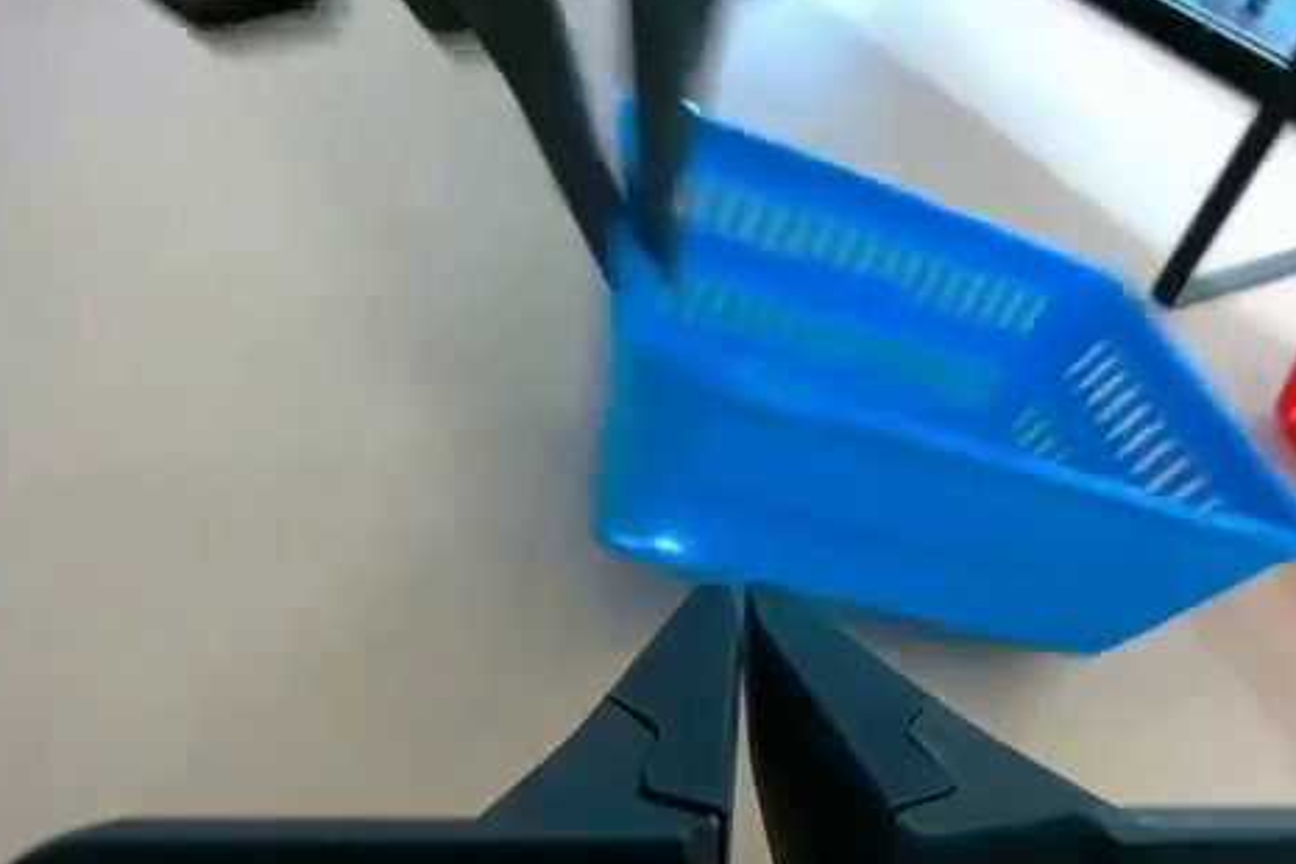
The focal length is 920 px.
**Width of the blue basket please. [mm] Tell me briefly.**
Width-wise, the blue basket comes in at 137 mm.

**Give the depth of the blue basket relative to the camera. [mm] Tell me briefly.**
Relative to the camera, the blue basket sits at a depth of 169 mm.

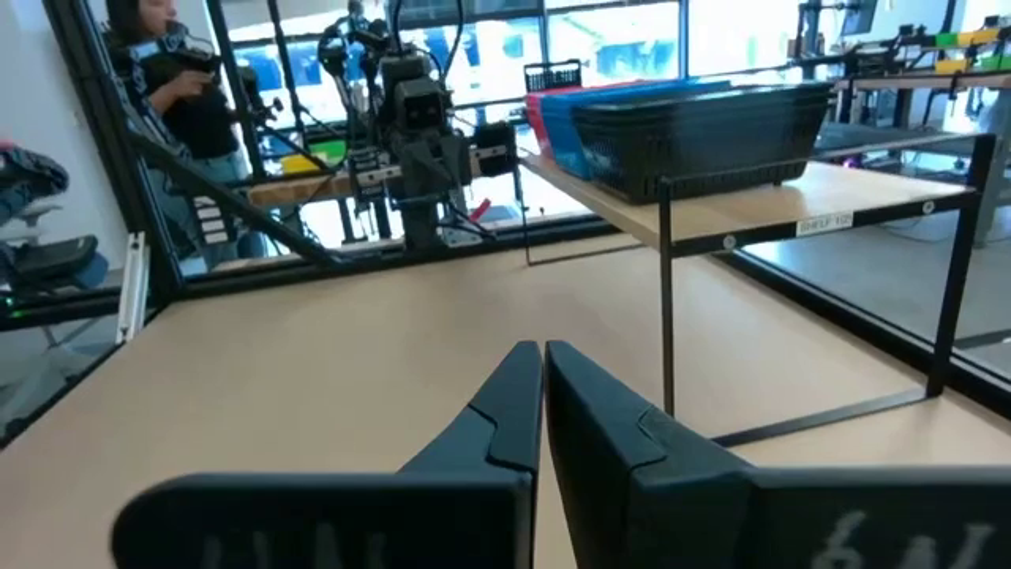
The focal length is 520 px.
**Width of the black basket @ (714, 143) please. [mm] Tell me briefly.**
Width-wise, the black basket @ (714, 143) comes in at 65 mm.

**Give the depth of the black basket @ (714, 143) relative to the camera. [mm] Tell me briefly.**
Relative to the camera, the black basket @ (714, 143) sits at a depth of 349 mm.

